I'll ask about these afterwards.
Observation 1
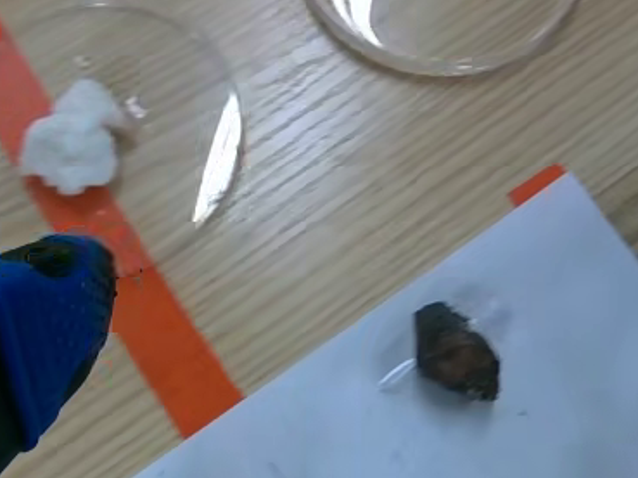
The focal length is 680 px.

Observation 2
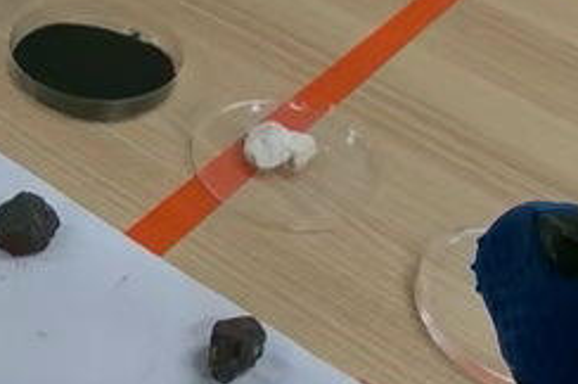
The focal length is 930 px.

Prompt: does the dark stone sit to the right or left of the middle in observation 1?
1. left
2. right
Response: 2

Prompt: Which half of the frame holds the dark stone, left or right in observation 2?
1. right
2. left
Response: 2

